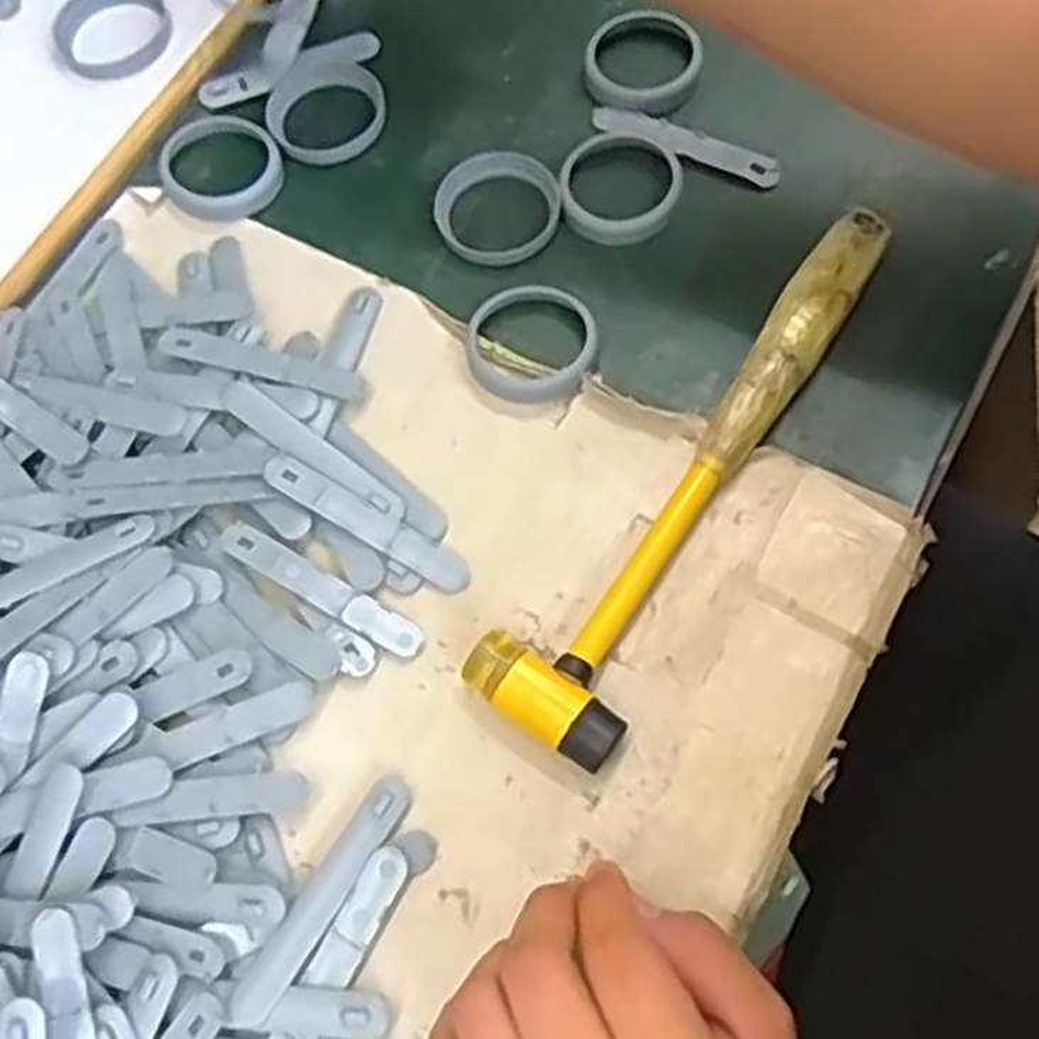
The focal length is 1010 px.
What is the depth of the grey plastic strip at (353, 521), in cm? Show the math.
Opposite edges: (265, 465), (468, 583)
Physical size ≈ 9.6 cm
Apparent size = sqrt((468 - 265)^2 + (583 - 465)^2) = 235 px
Depth = focal length * physical size / apparent size = 1010 * 9.6 / 235 = 41.3 cm
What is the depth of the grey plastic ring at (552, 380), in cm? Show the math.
Opposite edges: (465, 342), (598, 342)
Physical size ≈ 5.9 cm
Apparent size = 598 - 465 = 133 px
Depth = focal length * physical size / apparent size = 1010 * 5.9 / 133 = 44.8 cm
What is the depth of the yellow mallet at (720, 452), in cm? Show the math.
Opposite edges: (867, 208), (520, 727)
Physical size ≈ 25.3 cm
Apparent size = sqrt((867 - 520)^2 + (727 - 208)^2) = 624 px
Depth = focal length * physical size / apparent size = 1010 * 25.3 / 624 = 41.0 cm
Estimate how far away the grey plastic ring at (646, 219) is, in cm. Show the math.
Opposite edges: (559, 186), (683, 186)
Physical size ≈ 5.8 cm
Apparent size = 683 - 559 = 124 px
Depth = focal length * physical size / apparent size = 1010 * 5.8 / 124 = 47.2 cm
